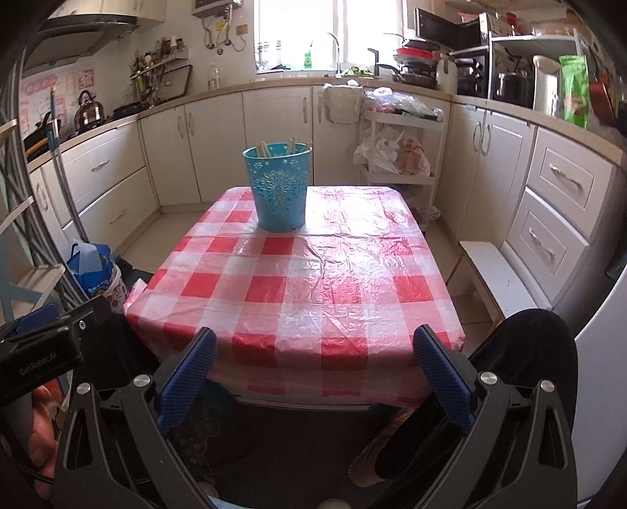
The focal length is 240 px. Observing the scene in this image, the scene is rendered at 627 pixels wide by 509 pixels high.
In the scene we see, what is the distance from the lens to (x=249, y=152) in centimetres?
44.2

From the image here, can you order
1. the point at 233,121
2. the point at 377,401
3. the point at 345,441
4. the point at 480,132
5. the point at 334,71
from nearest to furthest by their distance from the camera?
the point at 377,401 < the point at 345,441 < the point at 480,132 < the point at 233,121 < the point at 334,71

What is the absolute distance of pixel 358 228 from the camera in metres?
0.49

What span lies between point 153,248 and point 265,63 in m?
1.52

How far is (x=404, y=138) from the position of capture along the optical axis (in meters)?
1.01

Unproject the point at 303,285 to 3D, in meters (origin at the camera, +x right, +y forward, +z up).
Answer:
(-0.016, 0.364, -0.035)

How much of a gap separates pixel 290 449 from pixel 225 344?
443 mm

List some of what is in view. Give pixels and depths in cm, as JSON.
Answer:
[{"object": "pale wooden sticks", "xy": [263, 149], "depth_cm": 45.6}, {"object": "blue flower-cut bucket", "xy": [279, 186], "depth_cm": 41.9}, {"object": "red-checked bench", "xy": [314, 290], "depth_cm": 35.5}]

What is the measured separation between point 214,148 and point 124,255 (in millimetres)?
861

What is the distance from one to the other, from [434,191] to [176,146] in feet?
5.05

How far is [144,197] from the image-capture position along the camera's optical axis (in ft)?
4.26

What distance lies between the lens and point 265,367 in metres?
0.29

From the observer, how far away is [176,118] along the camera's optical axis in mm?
1074

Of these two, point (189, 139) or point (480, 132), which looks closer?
point (480, 132)

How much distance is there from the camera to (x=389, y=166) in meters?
1.02

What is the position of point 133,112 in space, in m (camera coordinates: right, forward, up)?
(-1.304, 1.110, 1.086)

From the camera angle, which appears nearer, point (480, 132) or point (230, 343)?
point (230, 343)

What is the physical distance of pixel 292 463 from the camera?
457 mm
